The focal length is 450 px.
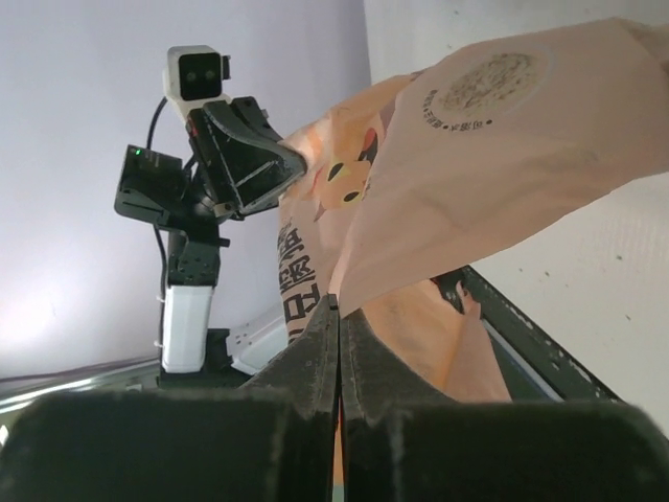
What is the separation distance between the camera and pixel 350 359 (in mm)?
92

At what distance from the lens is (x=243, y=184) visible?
385mm

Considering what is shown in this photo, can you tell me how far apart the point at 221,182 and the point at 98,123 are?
508mm

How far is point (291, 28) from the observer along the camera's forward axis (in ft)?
2.530

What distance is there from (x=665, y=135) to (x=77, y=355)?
3.436ft

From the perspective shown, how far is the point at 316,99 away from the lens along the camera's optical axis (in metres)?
0.829

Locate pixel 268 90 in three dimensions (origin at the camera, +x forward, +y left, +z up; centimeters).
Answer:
(80.6, 11.8, 28.6)

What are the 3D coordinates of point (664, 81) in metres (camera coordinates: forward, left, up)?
(0.165, -0.124, 0.064)

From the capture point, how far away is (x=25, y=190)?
0.789 meters

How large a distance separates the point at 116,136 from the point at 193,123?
47.6cm

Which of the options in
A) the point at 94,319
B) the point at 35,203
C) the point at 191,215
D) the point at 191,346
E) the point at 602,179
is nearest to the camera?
the point at 602,179

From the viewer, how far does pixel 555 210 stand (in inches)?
5.90

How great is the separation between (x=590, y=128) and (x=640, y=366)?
9.11 inches

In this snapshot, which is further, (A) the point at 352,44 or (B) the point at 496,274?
(A) the point at 352,44

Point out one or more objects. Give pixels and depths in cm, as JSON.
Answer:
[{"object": "bag", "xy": [525, 136], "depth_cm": 16.0}]

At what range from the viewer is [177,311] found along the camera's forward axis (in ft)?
1.811

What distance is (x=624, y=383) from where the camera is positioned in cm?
32.4

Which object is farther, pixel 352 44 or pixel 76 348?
pixel 76 348
